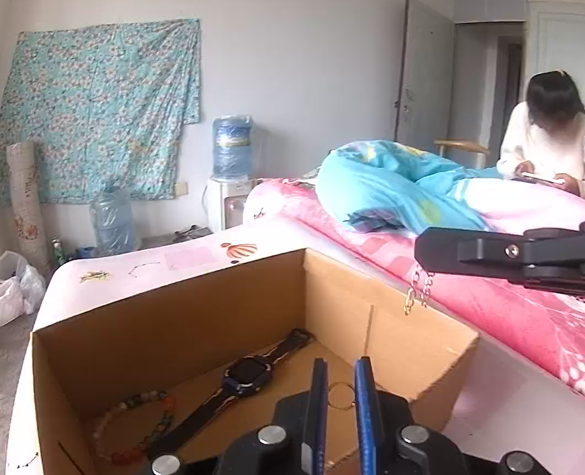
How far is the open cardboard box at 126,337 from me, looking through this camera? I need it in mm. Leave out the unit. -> 269
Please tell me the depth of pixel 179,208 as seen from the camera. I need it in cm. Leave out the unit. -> 217.4
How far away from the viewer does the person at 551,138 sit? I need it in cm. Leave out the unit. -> 89.4
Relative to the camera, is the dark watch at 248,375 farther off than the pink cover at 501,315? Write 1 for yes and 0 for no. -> 0
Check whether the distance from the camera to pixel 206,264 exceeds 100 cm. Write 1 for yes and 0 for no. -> 0
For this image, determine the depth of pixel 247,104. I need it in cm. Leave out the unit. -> 213.1
